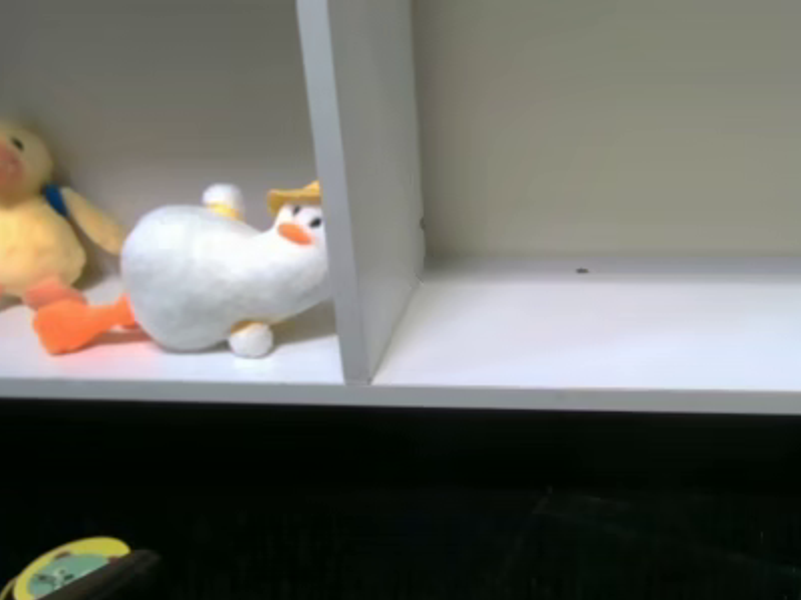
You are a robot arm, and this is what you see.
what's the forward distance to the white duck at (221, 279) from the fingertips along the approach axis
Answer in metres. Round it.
~0.24 m

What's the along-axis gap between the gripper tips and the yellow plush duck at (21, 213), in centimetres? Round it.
~32 cm

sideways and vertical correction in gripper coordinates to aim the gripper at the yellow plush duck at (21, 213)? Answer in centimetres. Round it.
left: 29 cm and down: 3 cm

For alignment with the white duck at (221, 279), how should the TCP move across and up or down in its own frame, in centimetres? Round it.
left: 14 cm and down: 5 cm

